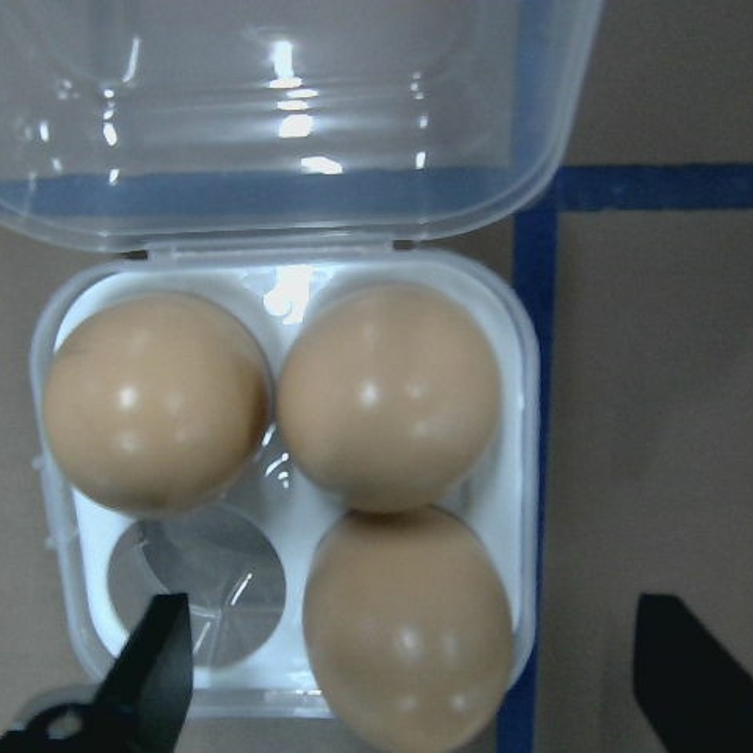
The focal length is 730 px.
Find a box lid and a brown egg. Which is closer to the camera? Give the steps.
Box lid: at (93, 124), depth ≈ 17.2 cm
Brown egg: at (156, 396), depth ≈ 12.3 cm
Comparison: 12.3 < 17.2
Closer to the camera: brown egg
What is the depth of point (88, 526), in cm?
16.0
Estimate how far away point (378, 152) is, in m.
0.168
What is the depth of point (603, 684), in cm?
19.4
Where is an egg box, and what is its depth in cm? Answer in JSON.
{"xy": [258, 145], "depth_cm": 17.0}
